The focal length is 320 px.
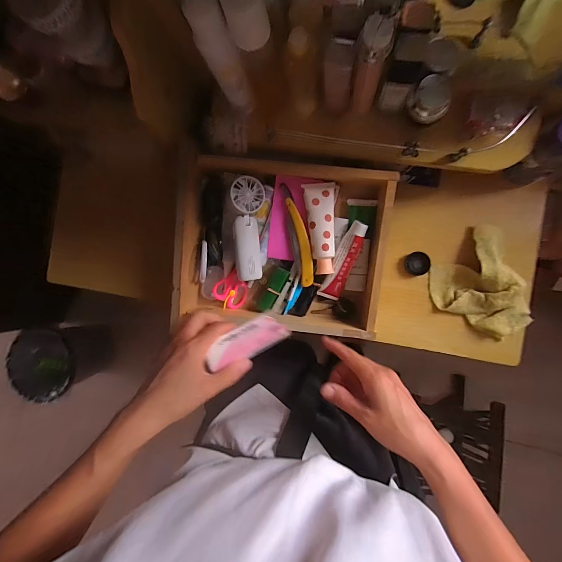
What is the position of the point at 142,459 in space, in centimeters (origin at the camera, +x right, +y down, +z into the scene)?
(-18.5, 24.0, 42.4)

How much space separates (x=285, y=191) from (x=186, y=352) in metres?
0.296

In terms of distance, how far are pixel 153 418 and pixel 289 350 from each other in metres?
0.305

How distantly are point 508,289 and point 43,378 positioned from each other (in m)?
1.461

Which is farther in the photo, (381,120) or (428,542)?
(381,120)

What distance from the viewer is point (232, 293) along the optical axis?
0.528 metres

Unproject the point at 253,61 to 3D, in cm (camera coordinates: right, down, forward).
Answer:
(-3.3, -26.0, 37.4)

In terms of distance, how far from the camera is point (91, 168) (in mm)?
640

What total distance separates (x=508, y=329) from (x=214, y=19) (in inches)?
22.62

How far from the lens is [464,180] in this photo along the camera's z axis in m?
0.553

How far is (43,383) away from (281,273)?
1.184m

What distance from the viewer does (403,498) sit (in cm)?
25.9

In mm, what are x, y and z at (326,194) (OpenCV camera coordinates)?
(69, -133, 487)

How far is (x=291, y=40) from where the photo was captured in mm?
342

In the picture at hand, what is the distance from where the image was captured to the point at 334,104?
0.431 metres

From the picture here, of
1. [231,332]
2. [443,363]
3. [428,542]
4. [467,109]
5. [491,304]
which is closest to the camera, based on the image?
[428,542]

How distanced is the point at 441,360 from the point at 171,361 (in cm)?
102.5

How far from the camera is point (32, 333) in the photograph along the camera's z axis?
110.4 cm

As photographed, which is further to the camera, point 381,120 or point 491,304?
point 491,304

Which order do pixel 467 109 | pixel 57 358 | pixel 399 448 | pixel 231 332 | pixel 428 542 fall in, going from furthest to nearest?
pixel 57 358, pixel 467 109, pixel 231 332, pixel 399 448, pixel 428 542

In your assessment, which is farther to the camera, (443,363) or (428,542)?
(443,363)

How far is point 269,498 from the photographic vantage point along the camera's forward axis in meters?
0.224

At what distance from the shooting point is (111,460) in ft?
0.903
